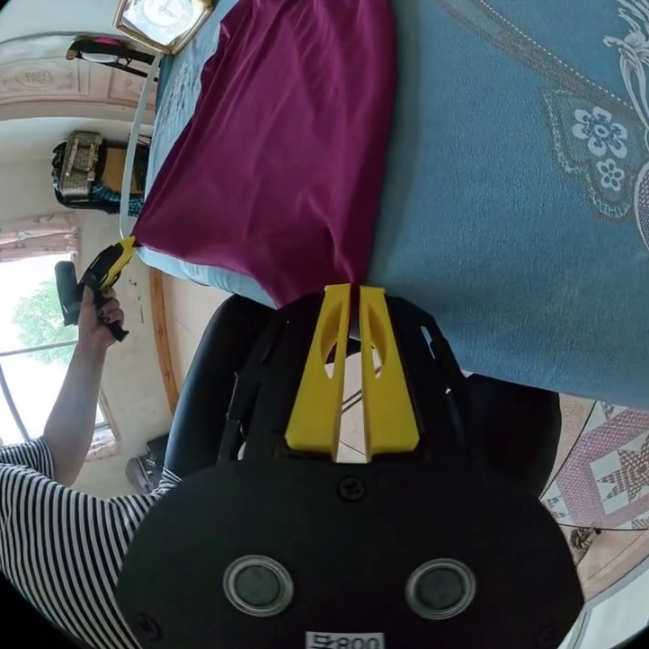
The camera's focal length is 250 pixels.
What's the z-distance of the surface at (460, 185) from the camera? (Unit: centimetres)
17.5 cm

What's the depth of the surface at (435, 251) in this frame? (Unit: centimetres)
20.4 cm

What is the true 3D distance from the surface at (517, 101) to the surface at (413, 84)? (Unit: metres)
0.111 m

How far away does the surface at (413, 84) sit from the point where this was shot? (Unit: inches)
6.9 in

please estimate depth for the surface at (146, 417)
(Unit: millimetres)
3994 mm

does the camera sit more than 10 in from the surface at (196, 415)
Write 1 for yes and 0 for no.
1

